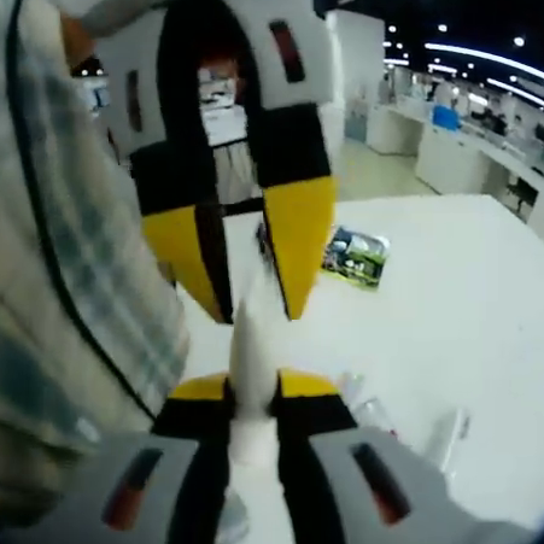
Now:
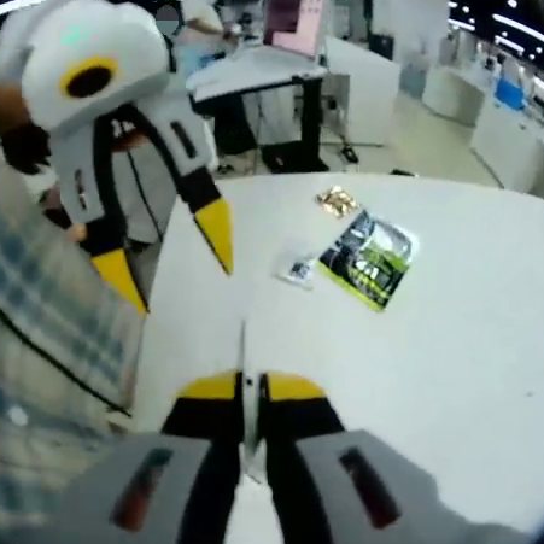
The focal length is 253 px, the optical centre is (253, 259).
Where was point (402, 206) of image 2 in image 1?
[368, 221]
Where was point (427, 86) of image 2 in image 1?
[369, 129]
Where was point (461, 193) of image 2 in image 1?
[413, 205]
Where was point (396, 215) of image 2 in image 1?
[367, 227]
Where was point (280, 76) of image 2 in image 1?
hidden
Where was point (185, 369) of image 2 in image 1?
[226, 363]
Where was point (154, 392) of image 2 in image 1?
hidden
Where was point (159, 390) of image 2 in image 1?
hidden
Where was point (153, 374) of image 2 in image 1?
[195, 374]
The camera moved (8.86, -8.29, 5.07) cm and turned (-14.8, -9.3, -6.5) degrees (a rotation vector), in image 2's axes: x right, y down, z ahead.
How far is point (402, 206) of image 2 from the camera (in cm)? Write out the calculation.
Same point in image 1: (368, 221)
Lens distortion: too large to triangulate
Depth by eye ≈ 39.2 cm
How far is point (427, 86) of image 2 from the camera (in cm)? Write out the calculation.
Same point in image 1: (369, 129)
Lens distortion: too large to triangulate
Depth by eye ≈ 210.6 cm
